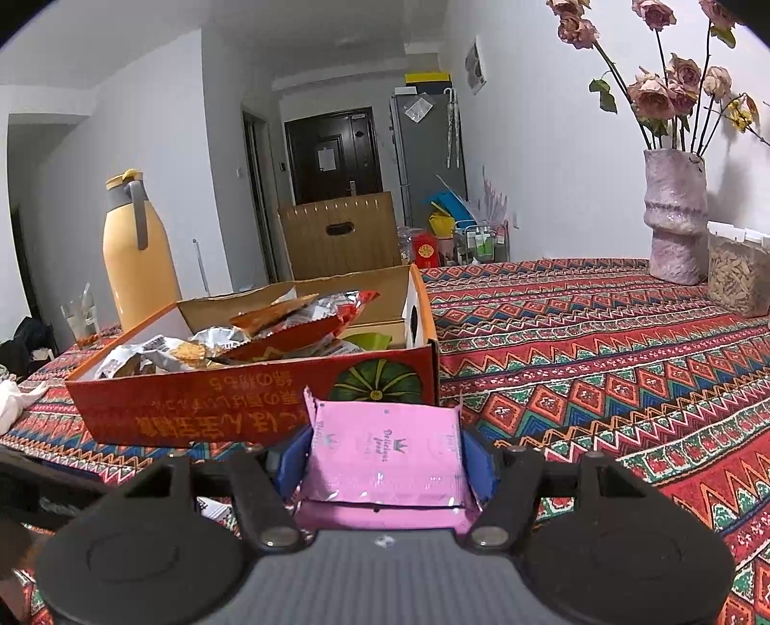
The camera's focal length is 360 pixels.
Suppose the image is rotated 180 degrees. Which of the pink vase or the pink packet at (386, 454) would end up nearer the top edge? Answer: the pink packet
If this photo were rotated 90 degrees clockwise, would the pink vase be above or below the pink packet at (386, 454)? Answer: below
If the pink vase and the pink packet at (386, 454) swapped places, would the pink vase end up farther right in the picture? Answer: no
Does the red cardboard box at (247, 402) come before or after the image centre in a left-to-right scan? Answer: before
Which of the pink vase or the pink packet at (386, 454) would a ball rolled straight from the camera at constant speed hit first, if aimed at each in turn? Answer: the pink packet
